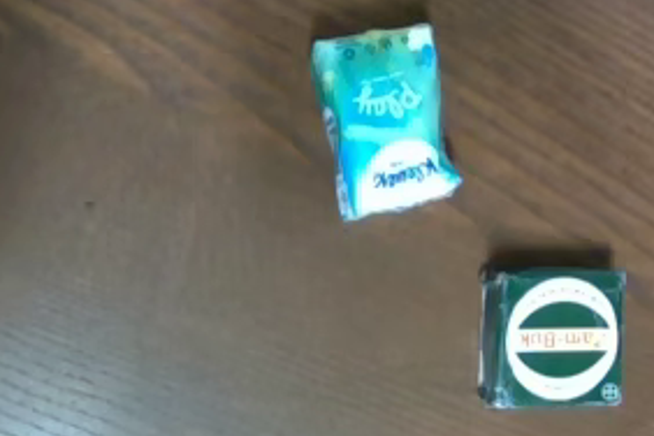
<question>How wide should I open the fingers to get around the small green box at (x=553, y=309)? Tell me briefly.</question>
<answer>Close to 0.066 metres.</answer>
